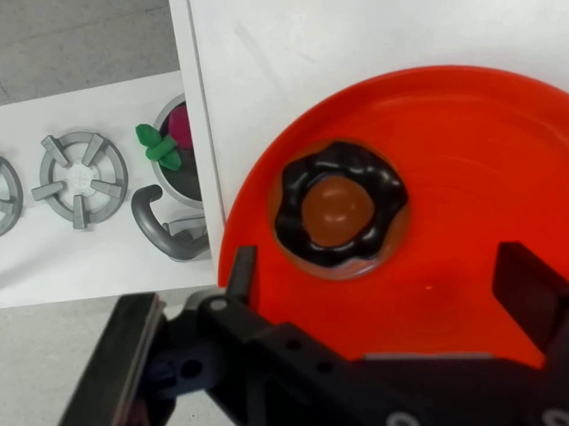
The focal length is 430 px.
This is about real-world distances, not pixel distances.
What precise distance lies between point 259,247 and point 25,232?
1.978 ft

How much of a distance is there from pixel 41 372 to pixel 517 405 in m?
1.41

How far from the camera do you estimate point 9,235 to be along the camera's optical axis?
2.200ft

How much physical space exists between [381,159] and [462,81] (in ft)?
0.14

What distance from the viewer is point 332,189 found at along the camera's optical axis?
0.554ft

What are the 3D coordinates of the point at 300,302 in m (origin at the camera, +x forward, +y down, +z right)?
(0.201, 0.041, 0.007)

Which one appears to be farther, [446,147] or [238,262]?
[446,147]

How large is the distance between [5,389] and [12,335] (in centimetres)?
16.3

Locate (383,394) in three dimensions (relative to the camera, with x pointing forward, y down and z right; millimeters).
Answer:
(74, 31, 17)

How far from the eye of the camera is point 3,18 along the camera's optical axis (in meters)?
1.13

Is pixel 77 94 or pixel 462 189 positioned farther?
pixel 77 94

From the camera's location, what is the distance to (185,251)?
494 millimetres

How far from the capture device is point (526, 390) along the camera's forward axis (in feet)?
0.28

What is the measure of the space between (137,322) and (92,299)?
3.903ft

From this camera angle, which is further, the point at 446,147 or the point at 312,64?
the point at 312,64

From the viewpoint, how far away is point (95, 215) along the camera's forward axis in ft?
2.10

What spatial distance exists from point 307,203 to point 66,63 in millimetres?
1152

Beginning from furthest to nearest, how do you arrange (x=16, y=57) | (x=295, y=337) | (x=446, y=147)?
1. (x=16, y=57)
2. (x=446, y=147)
3. (x=295, y=337)

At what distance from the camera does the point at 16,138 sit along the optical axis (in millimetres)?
649

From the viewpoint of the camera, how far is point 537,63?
0.601ft

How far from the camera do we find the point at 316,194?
170mm

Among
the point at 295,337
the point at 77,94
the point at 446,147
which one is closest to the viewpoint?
the point at 295,337

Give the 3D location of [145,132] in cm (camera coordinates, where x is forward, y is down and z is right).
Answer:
(59.4, -10.8, -18.7)
